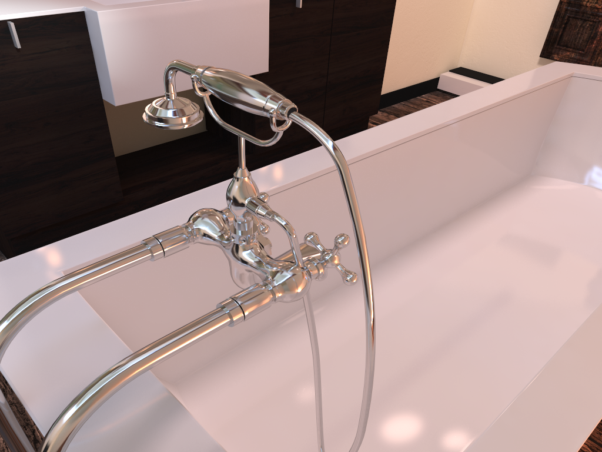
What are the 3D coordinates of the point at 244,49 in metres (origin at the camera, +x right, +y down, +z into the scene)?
(-0.20, -0.70, 1.84)

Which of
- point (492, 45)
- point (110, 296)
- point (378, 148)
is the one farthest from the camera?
point (492, 45)

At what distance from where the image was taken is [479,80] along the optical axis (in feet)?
11.6

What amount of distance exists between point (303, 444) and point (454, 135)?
0.96 m

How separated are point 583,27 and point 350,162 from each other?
260cm

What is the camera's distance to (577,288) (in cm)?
146

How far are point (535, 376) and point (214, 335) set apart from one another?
695 millimetres

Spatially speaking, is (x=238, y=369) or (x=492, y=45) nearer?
(x=238, y=369)

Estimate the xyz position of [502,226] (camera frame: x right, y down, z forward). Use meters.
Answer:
(0.66, -0.07, 1.70)

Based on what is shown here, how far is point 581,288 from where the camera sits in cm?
146

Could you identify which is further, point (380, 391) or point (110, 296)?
point (380, 391)

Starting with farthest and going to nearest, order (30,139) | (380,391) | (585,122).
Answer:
(585,122), (30,139), (380,391)

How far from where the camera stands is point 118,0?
5.77 feet

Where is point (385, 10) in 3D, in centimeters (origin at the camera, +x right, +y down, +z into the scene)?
(39, -108, 237)

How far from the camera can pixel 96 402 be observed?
0.48 metres

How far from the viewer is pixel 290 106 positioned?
47 centimetres

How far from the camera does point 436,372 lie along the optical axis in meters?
1.19

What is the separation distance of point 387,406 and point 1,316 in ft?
2.48

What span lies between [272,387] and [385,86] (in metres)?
2.60

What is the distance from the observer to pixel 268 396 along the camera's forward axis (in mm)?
1118

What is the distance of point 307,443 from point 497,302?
668 millimetres

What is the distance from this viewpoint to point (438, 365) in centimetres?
121

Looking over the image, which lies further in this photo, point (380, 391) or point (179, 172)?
point (179, 172)
